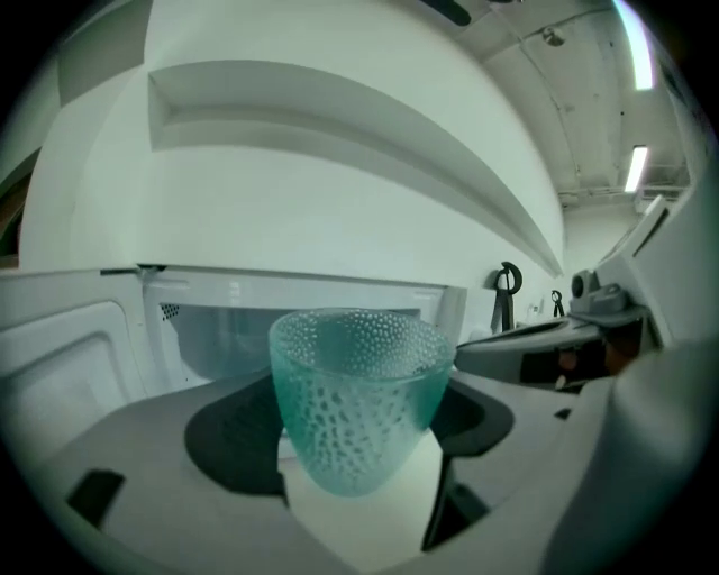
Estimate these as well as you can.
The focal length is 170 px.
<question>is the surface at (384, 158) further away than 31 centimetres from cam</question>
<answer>Yes.</answer>
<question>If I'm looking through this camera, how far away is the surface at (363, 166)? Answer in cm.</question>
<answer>The surface at (363, 166) sits about 44.6 centimetres away.</answer>
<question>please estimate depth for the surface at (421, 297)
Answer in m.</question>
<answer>Roughly 0.202 metres from the viewpoint.</answer>
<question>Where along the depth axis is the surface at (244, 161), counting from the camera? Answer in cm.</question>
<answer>Maybe 31.5 centimetres.</answer>
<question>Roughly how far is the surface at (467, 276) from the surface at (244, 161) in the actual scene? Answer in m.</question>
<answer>I'd say 0.919 metres.</answer>
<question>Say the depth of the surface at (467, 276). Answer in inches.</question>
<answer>Maybe 27.8 inches.</answer>
